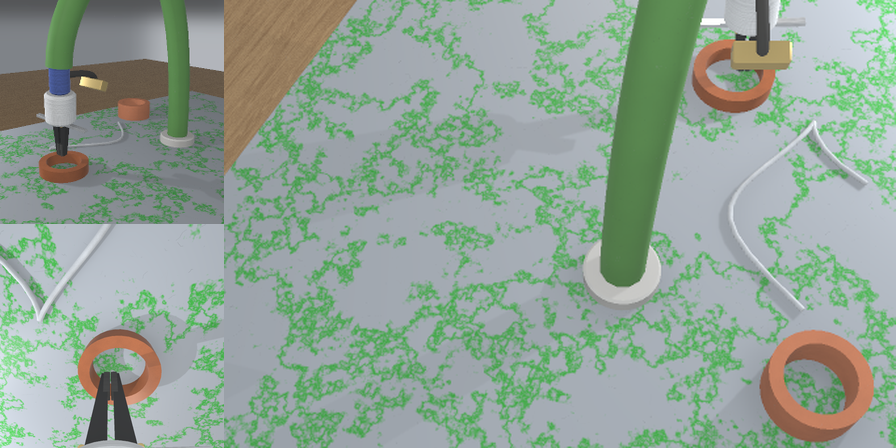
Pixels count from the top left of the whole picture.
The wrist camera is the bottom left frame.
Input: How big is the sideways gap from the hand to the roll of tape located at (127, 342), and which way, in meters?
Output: right by 0.020 m
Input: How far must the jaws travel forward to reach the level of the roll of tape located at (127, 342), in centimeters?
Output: 1.2 cm
